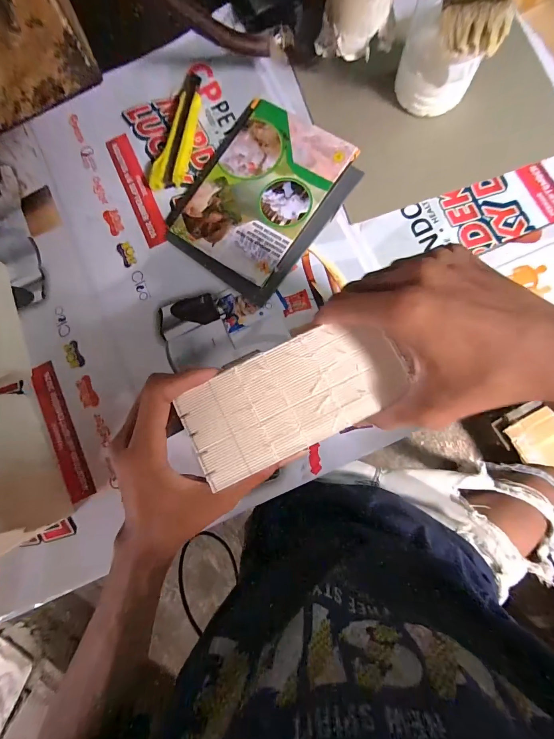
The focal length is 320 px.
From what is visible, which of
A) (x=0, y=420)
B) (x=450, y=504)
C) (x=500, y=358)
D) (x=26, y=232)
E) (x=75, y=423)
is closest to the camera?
(x=500, y=358)

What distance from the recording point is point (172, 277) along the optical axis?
40.4cm

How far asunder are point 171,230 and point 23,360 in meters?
0.25

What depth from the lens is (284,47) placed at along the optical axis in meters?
0.39

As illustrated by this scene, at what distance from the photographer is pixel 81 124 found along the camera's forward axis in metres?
0.44

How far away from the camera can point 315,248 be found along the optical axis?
15.52 inches

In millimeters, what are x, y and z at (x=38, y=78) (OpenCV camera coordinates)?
(-165, -200, 222)

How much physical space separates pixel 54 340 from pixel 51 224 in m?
0.16

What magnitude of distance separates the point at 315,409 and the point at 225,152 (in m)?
0.38

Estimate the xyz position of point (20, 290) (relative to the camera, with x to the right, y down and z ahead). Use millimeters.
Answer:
(-334, -103, 419)

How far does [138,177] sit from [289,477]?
43.4 cm

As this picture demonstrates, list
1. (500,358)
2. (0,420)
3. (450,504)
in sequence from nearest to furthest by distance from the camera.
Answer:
(500,358) < (0,420) < (450,504)

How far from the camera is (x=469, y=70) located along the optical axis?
0.35m

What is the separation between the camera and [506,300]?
16.6cm

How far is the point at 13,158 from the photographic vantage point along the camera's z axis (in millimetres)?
435

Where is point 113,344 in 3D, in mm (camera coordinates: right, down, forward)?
(-205, -31, 403)

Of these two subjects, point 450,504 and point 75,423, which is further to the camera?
point 450,504

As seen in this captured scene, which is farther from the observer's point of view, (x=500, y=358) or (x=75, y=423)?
(x=75, y=423)

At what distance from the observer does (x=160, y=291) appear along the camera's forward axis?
15.87 inches

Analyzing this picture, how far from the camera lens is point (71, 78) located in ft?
0.75

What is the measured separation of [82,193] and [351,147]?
358 mm

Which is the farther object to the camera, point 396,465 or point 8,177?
point 396,465

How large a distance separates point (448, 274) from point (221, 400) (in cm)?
15.6
